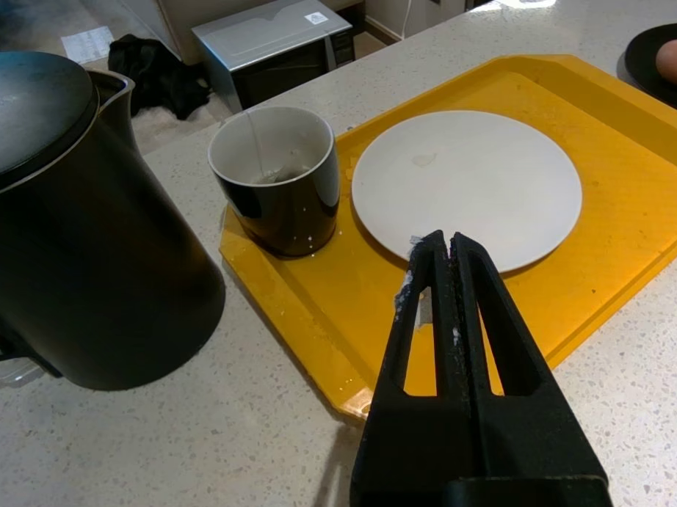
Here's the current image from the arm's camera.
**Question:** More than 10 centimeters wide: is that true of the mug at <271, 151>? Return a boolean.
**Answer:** false

